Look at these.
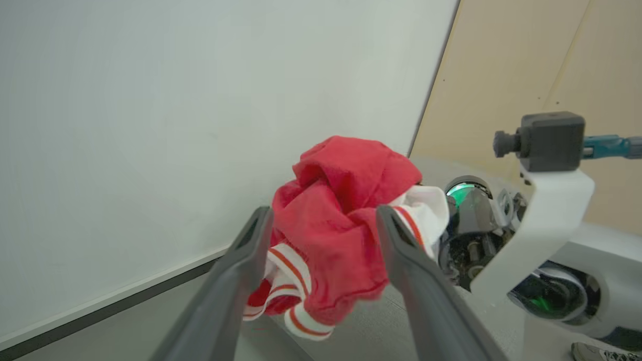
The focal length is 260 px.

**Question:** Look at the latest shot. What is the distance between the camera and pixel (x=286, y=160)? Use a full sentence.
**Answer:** The range from the camera to pixel (x=286, y=160) is 883 millimeters.

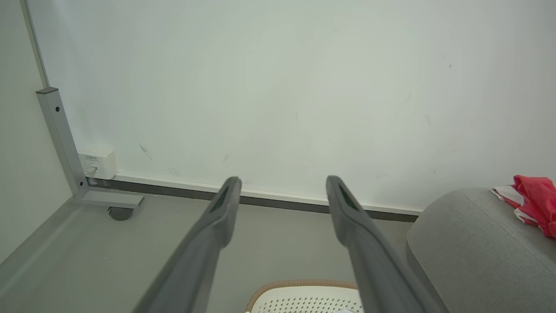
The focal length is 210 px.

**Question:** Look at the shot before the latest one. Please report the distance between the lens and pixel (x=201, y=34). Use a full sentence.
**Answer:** Looking through the camera, pixel (x=201, y=34) is about 549 millimeters away.

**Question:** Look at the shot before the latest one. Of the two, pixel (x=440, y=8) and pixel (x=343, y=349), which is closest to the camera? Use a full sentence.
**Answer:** When pixel (x=440, y=8) and pixel (x=343, y=349) are compared by distance to the camera, the closer is pixel (x=343, y=349).

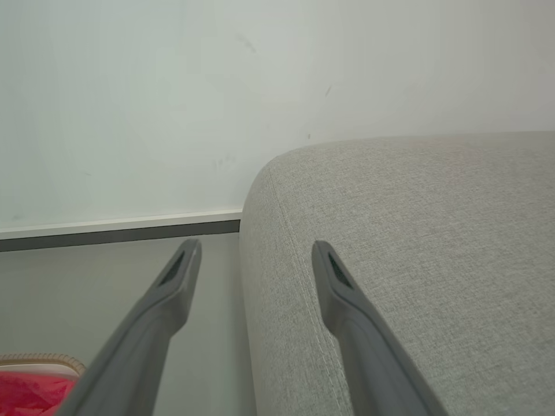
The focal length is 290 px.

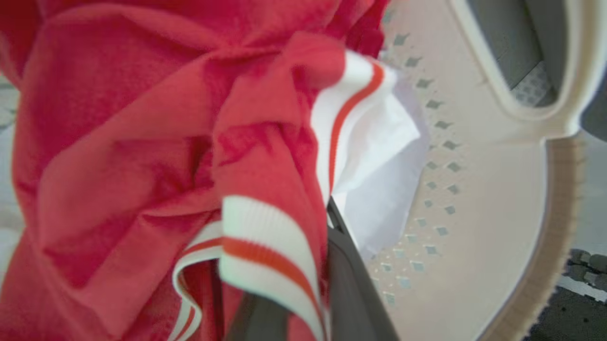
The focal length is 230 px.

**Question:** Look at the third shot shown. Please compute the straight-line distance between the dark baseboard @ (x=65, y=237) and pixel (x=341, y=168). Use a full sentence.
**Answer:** From the dark baseboard @ (x=65, y=237) to pixel (x=341, y=168) it is 683 millimeters.

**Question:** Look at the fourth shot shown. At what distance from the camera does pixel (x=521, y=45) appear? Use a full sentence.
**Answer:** The depth at pixel (x=521, y=45) is 235 millimeters.

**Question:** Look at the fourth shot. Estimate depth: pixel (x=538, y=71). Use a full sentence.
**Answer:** Pixel (x=538, y=71) sits 241 millimeters from the camera.

